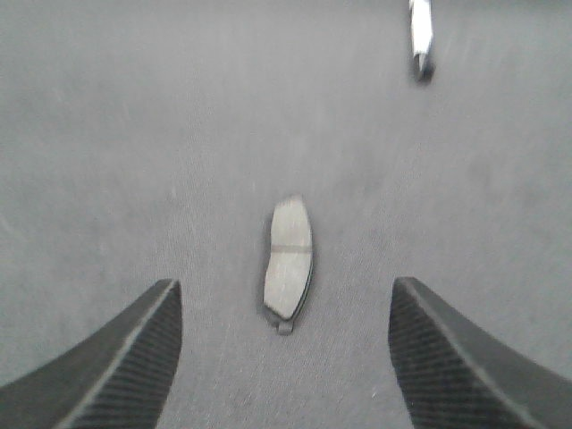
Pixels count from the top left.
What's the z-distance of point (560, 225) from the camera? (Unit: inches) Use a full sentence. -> The distance between the lens and point (560, 225) is 15.2 in.
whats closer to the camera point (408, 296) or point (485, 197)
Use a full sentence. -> Of point (408, 296) and point (485, 197), the camera is closer to point (408, 296).
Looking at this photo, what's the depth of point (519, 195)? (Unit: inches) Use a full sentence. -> Point (519, 195) appears at a camera distance of 15.9 in.
